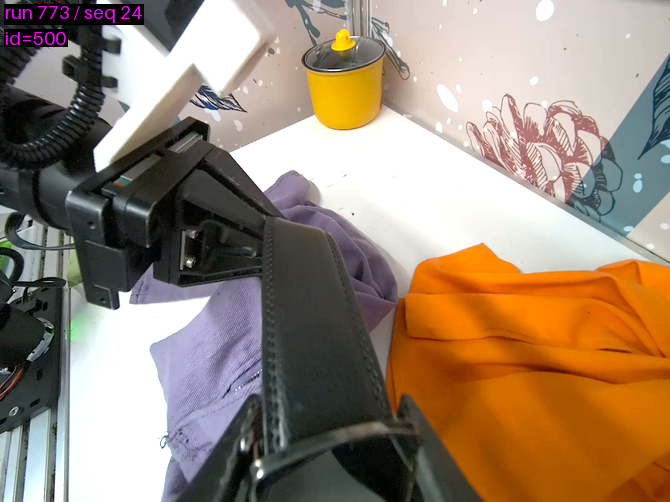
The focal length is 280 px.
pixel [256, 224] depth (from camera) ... 150 millimeters.
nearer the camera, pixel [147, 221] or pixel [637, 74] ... Pixel [147, 221].
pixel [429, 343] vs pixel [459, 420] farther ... Pixel [429, 343].
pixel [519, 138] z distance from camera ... 495 millimeters.
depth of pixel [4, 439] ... 317 millimeters.
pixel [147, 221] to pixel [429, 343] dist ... 296 millimeters.
